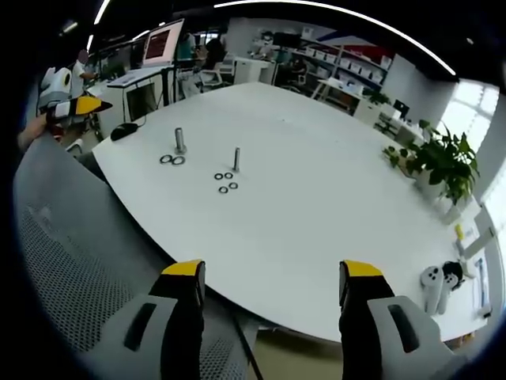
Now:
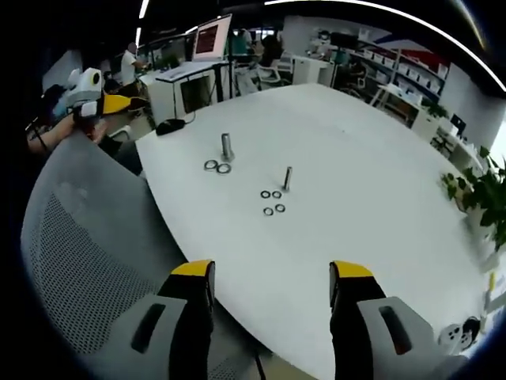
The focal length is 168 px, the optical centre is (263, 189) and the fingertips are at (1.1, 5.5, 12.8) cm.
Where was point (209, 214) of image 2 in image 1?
[170, 201]
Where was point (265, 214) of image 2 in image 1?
[220, 192]
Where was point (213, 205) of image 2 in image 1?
[172, 192]
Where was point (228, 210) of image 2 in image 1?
[186, 195]
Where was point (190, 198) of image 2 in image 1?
[150, 190]
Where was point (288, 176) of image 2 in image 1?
[236, 157]
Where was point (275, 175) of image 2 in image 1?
[225, 159]
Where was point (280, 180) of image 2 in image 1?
[230, 163]
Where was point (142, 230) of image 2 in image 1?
[111, 226]
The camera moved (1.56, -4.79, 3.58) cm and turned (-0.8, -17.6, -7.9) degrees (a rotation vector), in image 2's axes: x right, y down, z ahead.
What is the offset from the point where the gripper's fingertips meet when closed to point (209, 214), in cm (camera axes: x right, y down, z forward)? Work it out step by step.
Match in image 1: (170, 201)
Lens distortion: too large to triangulate
Depth by eye ≈ 29.6 cm
Right of the camera ≈ -9.9 cm
Down from the camera ≈ 4.7 cm
From the fingertips = (right, down, depth) − fingertips = (-9.9, 4.7, 29.6) − (1.1, 5.5, 12.8) = (-11.0, -0.8, 16.8) cm
Would closing now pinch that exact spot? no
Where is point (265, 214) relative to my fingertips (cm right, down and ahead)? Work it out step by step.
Match in image 1: (220, 192)
Lens distortion: small
Corrected for the turn = (220, 192) rotated by (0.8, 17.6, 7.9) degrees = (273, 187)
Parallax in y = 187 − 214 = -27 px
Pixels from centre = 187 − 189 = -2 px
Depth = (focal length × move down − pixels from centre × move ahead) ÷ parallax = (168 × (-4.79) − (-2) × 3.58) ÷ (-27) = (-804.72 − (-7.16)) ÷ (-27) = -797.56 ÷ (-27) = 29.5 cm
Right of the camera = (x − centre x) × depth ÷ focal length = (265 − 263) × 29.5 ÷ 168 = 0.4 cm
Down from the camera = (y − centre y) × depth ÷ focal length = (214 − 189) × 29.5 ÷ 168 = 4.4 cm
From the fingertips = (right, down, depth) − fingertips = (0.4, 4.4, 29.5) − (1.1, 5.5, 12.8) = (-0.7, -1.1, 16.7) cm
Would closing now pinch that exact spot? no
